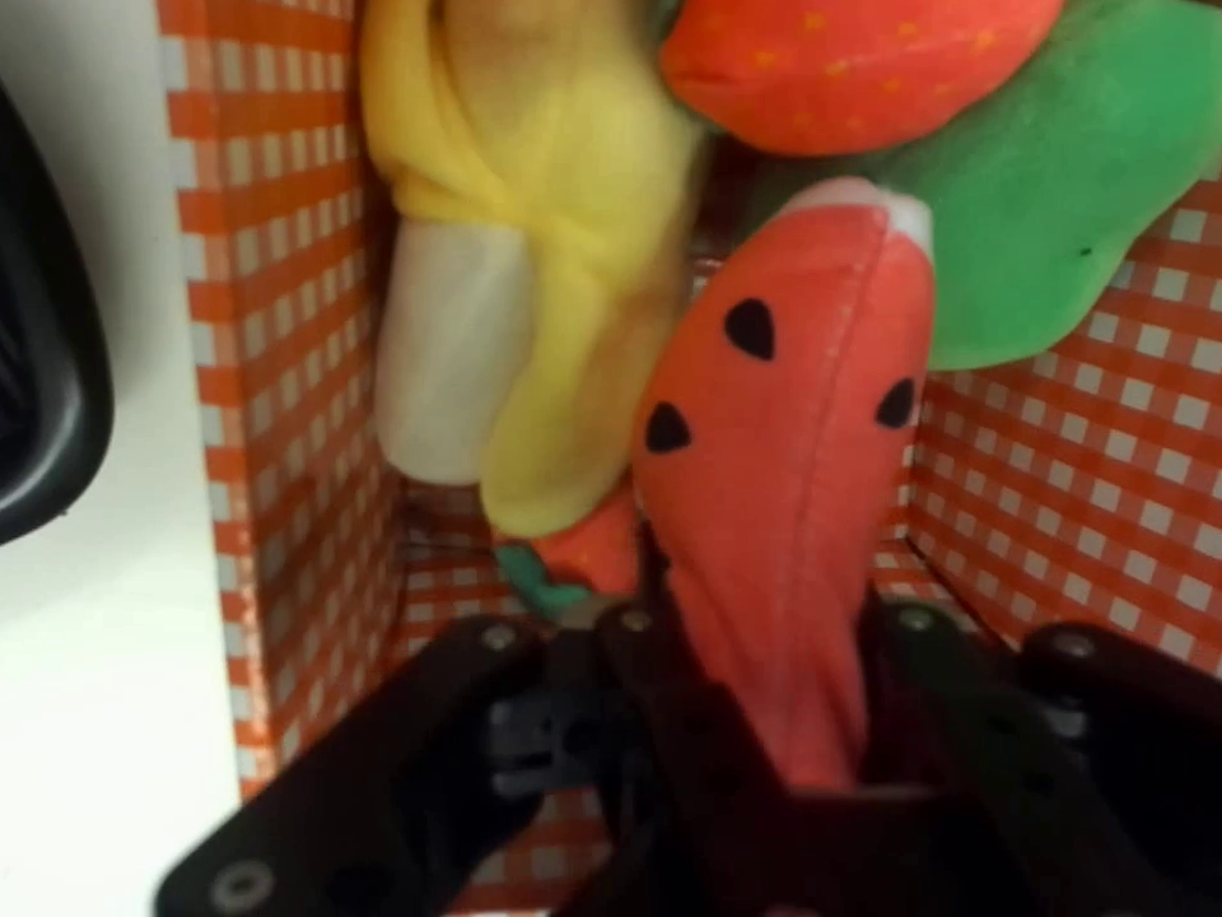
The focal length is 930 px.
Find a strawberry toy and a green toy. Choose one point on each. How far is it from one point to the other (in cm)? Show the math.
Strawberry toy: pixel (856, 64), depth: about 12.2 cm
Green toy: pixel (1086, 191), depth: about 14.7 cm
Difference across the image: about 4.5 cm
Depth difference = 14.7 - 12.2 = 2.5 cm
Straight-line distance = sqrt(difference across the image^2 + depth difference^2) = sqrt(4.5^2 + 2.5^2) = 5.1 cm
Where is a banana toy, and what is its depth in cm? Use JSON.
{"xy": [577, 256], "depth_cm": 14.6}
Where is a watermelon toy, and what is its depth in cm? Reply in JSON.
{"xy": [794, 408], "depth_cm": 13.2}
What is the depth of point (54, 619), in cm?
22.8
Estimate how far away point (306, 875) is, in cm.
8.4
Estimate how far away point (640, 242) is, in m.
0.15
